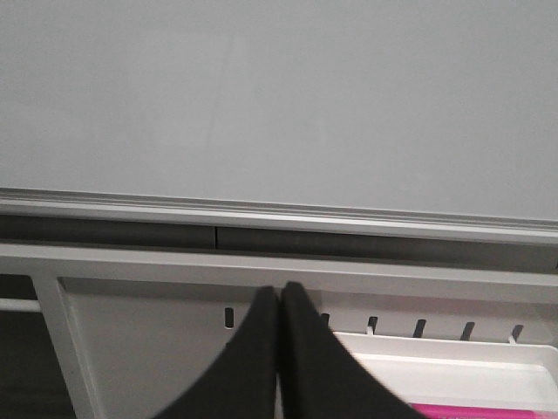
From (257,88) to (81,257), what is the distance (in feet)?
0.615

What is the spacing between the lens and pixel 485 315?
14.09 inches

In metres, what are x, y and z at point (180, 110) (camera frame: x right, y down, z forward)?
(-0.064, -0.056, 0.267)

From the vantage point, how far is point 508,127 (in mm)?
273

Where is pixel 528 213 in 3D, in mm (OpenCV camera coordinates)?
(173, 9, 303)

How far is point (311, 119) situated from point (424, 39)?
0.078 m

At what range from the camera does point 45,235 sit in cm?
32.7

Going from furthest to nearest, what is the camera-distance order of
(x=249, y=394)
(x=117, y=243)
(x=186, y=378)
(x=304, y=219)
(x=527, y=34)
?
(x=186, y=378) > (x=117, y=243) > (x=304, y=219) > (x=527, y=34) > (x=249, y=394)

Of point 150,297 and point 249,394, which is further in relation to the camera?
point 150,297

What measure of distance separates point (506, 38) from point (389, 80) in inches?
2.66

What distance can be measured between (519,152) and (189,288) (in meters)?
0.259

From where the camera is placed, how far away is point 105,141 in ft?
0.914

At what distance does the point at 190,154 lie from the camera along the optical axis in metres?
0.282

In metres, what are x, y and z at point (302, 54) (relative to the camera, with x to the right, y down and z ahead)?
(0.012, -0.085, 0.250)

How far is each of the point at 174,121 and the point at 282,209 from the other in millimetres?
94

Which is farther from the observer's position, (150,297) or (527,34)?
(150,297)

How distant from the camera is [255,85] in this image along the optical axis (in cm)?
25.9

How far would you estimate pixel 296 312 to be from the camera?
9.5 centimetres

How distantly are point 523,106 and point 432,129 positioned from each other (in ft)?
0.182

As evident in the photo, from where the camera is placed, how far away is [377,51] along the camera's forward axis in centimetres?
24.9

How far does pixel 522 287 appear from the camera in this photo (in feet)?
1.088

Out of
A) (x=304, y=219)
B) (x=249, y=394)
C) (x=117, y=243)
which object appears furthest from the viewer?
(x=117, y=243)

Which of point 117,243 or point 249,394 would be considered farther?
point 117,243
